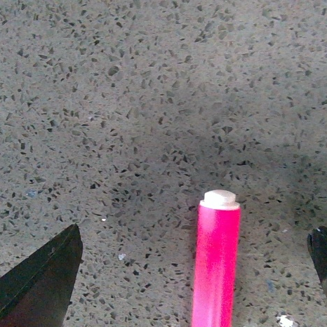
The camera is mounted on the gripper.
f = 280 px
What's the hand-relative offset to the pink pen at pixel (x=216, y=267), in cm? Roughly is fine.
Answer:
right by 1 / down by 1 / back by 1
